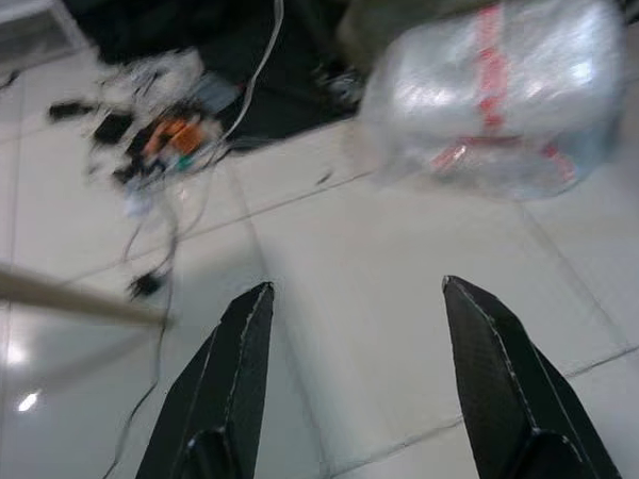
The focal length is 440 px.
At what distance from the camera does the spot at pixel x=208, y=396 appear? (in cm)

Its depth is about 7.3 cm.

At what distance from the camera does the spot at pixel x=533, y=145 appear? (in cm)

Its depth is about 84.9 cm.

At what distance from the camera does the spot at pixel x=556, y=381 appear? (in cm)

Its depth is about 7.2 cm.

